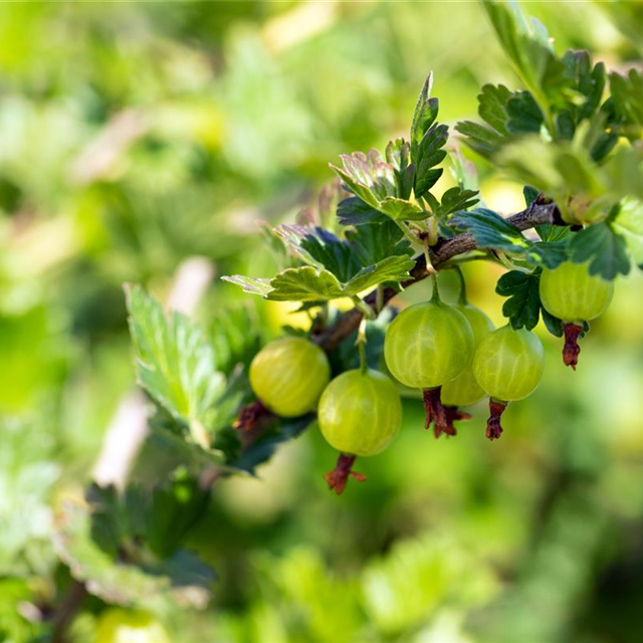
How much is the width of the unripe berry seen at <507, 370>?
0.011 m or so.

Compute the real length of the green leaf seen at <173, 362>.
Around 0.033 m long.

For a 0.03 m opening, is the gooseberry seen at <429, 353> narrow enough?
yep

I need the length of the unripe berry seen at <507, 370>.
Probably 0.018 m.

Give the true size of the gooseberry seen at <429, 353> along its longest axis.
0.025 m.

Depth reading at the unripe berry seen at <507, 370>?
Close to 0.216 m.

